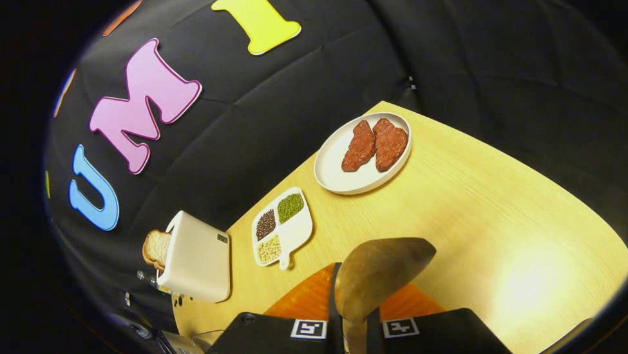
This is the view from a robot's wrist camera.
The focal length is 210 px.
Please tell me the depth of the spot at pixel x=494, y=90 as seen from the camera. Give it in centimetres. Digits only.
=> 41.8
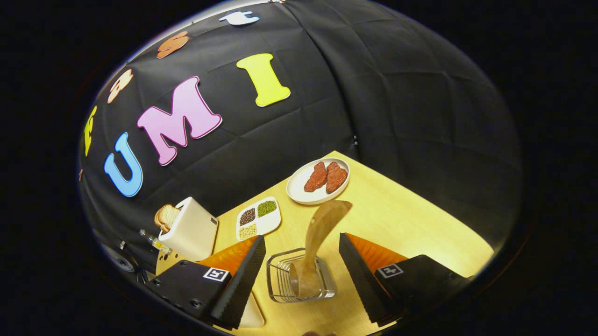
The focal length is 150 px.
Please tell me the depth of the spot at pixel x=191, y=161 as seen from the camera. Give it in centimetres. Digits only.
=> 50.5
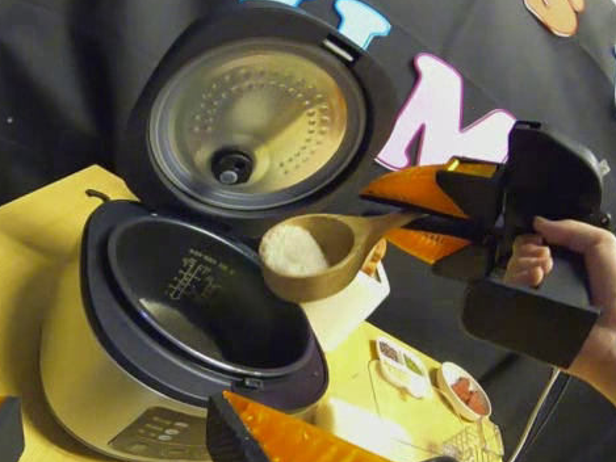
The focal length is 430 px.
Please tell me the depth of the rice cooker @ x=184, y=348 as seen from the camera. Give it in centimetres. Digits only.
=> 24.3
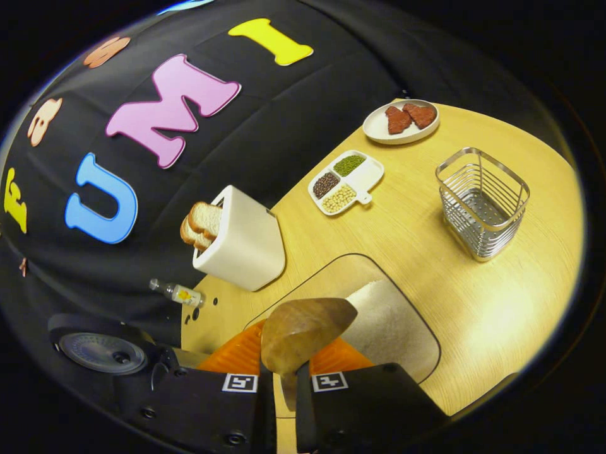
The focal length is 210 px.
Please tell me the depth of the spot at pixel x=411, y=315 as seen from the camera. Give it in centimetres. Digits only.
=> 19.6
